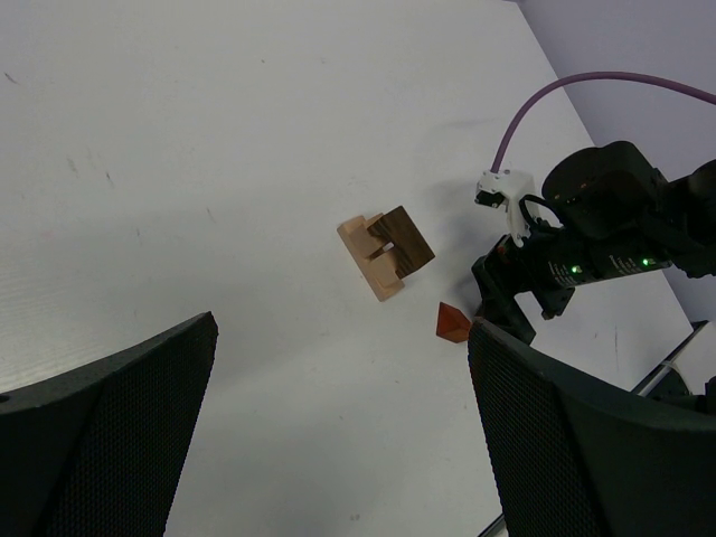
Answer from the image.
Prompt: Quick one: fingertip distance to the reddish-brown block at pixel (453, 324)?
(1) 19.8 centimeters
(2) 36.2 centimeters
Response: (2)

